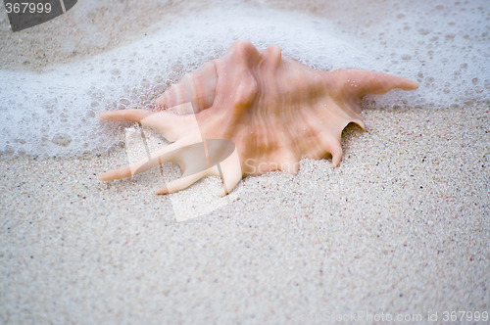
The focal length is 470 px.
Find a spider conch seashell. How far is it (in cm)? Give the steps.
Location: (254, 115)
Edges: (101, 176), (416, 82)
Span in the image = sqrt((416 - 101)^2 + (176 - 82)^2) = 329 px
Real span: about 15.0 cm
Distance = focal length * real span / span in the image = 470 * 15.0 / 329 = 21.4 cm
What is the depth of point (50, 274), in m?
0.172
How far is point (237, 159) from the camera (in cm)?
20.6
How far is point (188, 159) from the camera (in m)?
0.208
